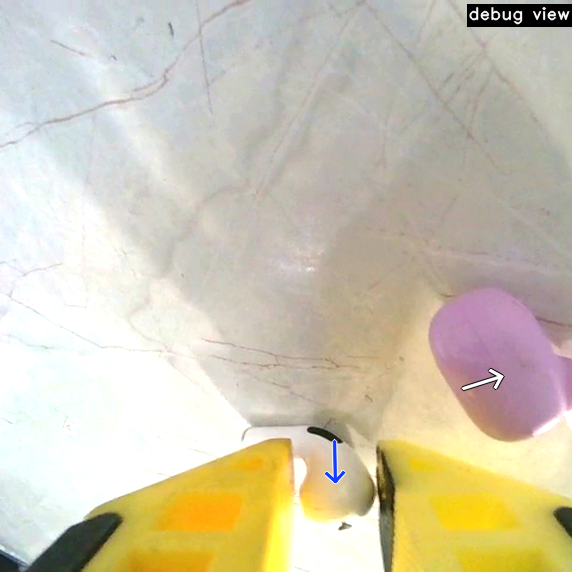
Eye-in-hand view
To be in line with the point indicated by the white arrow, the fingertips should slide 20mm right.
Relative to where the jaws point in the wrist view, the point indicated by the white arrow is 37mm up.
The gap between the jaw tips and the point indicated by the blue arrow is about 3mm.
